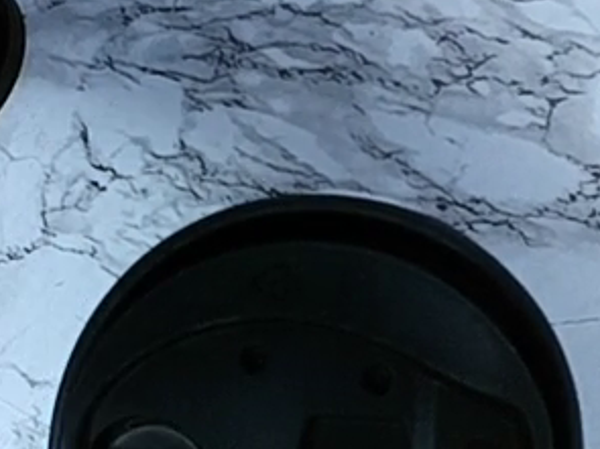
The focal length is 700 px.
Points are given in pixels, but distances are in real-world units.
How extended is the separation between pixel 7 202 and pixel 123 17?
0.084 m

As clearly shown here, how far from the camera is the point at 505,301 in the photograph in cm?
10.1

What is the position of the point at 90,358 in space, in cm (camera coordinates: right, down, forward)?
(-3.2, 2.1, 10.2)

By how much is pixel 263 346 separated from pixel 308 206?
0.078 feet

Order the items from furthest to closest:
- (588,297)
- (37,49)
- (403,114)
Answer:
1. (37,49)
2. (403,114)
3. (588,297)

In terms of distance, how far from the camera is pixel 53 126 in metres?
0.249

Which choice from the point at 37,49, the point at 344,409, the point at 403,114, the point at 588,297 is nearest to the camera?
the point at 344,409

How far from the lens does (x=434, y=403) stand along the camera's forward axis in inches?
3.55

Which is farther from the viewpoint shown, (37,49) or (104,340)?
(37,49)

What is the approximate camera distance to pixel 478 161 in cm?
22.9

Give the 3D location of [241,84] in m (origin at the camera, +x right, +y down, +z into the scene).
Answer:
(-0.021, -0.050, 0.246)

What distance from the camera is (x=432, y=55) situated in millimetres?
241

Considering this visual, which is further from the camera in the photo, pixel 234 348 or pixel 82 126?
pixel 82 126

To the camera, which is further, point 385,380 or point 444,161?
point 444,161

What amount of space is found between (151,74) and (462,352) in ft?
0.628

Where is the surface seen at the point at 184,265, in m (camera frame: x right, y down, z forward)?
(-0.018, 0.006, 0.107)

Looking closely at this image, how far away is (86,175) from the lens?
24.2 cm

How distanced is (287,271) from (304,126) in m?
0.148

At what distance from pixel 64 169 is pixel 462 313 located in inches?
7.40

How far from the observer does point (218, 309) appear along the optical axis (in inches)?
3.79

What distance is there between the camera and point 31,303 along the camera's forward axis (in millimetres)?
231

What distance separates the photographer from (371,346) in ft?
0.302

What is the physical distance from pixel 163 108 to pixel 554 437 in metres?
0.188
